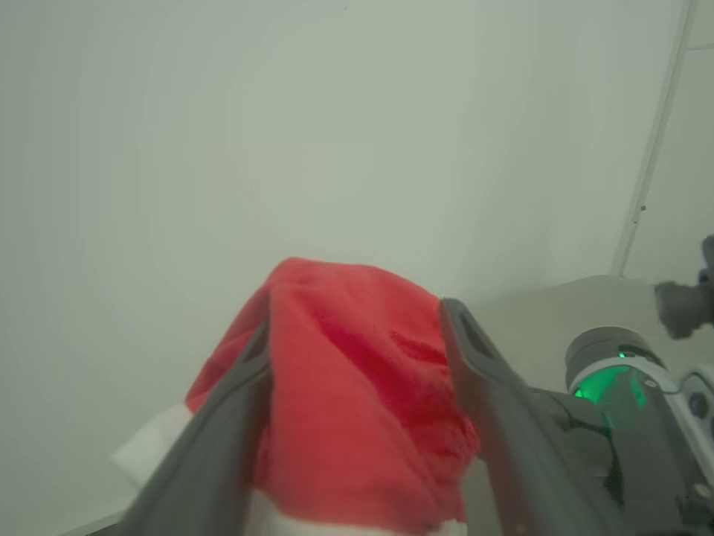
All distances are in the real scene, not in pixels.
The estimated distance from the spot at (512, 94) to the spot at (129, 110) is 77.6 centimetres.
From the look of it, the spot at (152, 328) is 56.1 centimetres from the camera.
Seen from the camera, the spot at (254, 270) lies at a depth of 63.0 centimetres.
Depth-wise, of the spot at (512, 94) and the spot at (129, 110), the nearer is the spot at (129, 110).
